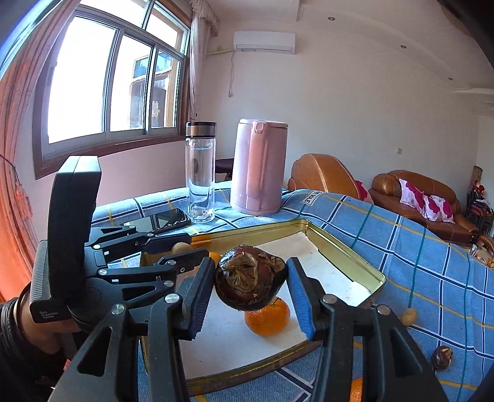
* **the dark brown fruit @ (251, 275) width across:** 3.8 cm
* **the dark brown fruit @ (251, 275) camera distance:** 10.2 cm
